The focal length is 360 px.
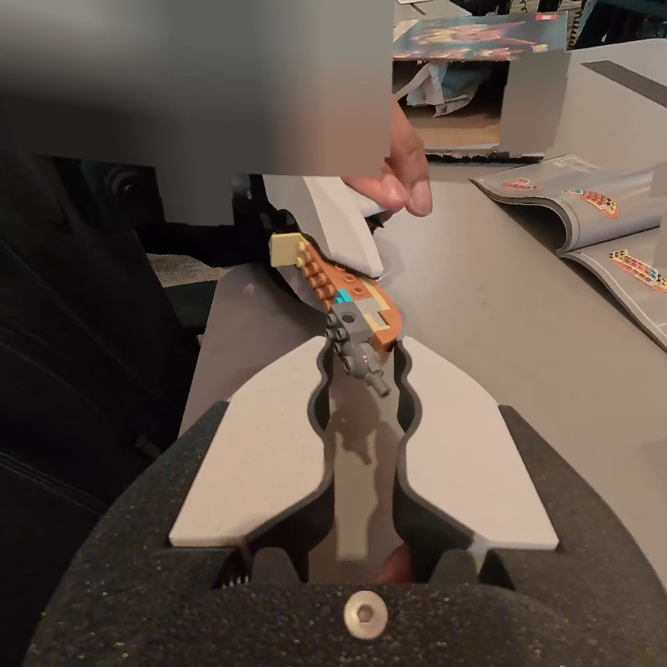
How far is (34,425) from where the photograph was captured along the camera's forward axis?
0.167 metres

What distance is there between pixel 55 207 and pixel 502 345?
0.952 feet

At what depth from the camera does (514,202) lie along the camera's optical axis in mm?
340

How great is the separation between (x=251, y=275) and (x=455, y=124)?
0.382m

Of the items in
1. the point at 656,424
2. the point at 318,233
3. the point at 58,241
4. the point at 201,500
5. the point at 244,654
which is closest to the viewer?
the point at 244,654

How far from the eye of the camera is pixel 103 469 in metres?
0.191

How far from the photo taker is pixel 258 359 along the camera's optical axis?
27.1 cm

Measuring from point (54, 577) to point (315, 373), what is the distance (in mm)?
155

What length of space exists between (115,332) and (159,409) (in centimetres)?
5.5

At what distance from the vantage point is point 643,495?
161 mm

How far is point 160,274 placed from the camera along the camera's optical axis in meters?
1.103

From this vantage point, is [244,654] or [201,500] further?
[201,500]

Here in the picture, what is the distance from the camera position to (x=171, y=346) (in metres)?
0.293

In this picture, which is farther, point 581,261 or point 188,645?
point 581,261

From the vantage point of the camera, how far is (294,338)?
28.1 centimetres

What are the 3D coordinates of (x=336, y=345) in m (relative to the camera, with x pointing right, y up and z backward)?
(0.002, -0.005, -0.137)

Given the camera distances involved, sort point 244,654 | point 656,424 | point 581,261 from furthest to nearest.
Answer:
1. point 581,261
2. point 656,424
3. point 244,654

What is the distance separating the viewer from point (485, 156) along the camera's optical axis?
423mm

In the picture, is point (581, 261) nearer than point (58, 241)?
No

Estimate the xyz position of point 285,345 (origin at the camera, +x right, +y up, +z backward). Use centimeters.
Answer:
(-3.5, -1.1, -27.7)

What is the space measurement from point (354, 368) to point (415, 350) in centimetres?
2.5

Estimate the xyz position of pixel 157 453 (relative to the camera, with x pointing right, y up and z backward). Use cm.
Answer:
(-10.8, -7.6, -22.7)

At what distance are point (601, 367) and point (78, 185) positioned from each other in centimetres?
31.0
